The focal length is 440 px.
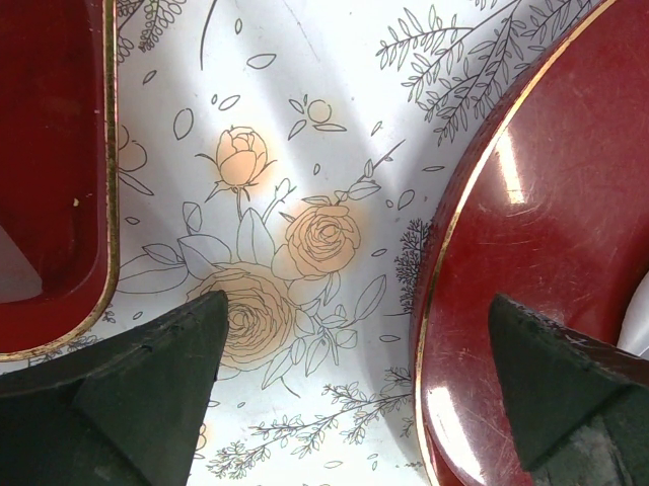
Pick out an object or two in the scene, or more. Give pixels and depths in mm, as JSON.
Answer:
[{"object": "plate", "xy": [638, 152], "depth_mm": 173}, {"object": "red tray", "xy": [20, 152], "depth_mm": 129}]

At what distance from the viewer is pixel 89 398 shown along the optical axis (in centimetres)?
7.7

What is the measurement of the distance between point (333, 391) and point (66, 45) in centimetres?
14.5

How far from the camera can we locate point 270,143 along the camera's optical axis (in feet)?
0.471

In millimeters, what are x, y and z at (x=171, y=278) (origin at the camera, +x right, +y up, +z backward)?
(-51, -12, -150)

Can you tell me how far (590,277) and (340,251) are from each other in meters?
0.118

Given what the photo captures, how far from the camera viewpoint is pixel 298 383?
0.172 meters

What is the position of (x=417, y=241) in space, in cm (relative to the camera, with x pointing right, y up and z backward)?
(3.6, 0.1, -16.5)

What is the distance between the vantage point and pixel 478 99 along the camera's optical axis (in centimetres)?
15.4

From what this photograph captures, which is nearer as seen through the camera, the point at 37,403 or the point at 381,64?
the point at 37,403

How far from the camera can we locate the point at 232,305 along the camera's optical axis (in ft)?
0.515

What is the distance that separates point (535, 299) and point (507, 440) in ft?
0.245

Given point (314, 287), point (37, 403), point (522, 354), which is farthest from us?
point (314, 287)

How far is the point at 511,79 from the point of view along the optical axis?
154mm

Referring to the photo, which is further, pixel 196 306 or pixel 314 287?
pixel 314 287

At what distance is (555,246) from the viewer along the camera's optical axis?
17.7cm

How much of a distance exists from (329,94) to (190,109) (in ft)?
0.143

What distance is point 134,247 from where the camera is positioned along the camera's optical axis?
0.144m
